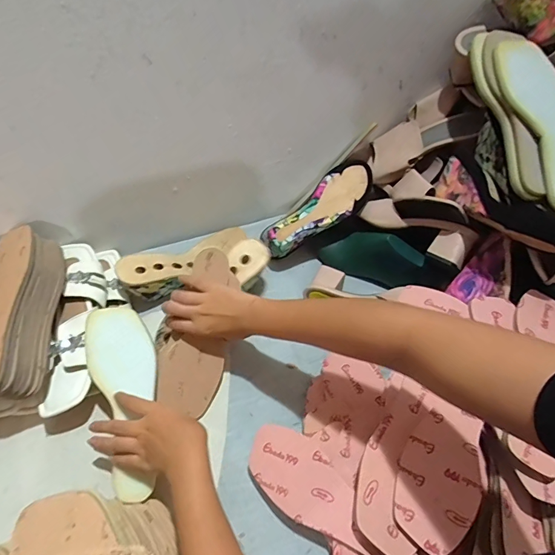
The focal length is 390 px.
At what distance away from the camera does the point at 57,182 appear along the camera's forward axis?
0.55 metres

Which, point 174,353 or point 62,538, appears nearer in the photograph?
point 62,538

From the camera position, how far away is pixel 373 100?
652 mm

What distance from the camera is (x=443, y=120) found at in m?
0.66

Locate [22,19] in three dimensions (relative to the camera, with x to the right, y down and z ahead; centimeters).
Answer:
(-26.5, -26.8, 40.4)

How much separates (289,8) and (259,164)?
0.24 metres

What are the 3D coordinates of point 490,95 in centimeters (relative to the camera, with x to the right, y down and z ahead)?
(29.0, -24.7, 53.3)

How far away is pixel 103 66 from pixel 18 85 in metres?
0.10

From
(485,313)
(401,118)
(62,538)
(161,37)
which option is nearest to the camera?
(62,538)

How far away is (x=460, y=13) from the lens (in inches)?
23.21

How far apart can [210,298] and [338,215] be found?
269mm

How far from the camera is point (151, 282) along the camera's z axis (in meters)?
0.61

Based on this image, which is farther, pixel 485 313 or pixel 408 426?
pixel 485 313

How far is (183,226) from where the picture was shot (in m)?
0.72

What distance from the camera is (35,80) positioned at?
44.7 centimetres

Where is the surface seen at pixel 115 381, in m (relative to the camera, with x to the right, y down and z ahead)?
(-0.213, 0.136, 0.514)

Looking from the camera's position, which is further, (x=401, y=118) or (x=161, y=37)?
(x=401, y=118)

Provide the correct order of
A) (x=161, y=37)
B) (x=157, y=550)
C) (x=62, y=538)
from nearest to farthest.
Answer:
(x=62, y=538), (x=157, y=550), (x=161, y=37)

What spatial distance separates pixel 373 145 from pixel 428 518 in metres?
0.56

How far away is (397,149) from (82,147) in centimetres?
48.5

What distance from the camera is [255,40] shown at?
0.50 m

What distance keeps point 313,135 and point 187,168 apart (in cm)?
22.0

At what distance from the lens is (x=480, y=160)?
604 mm
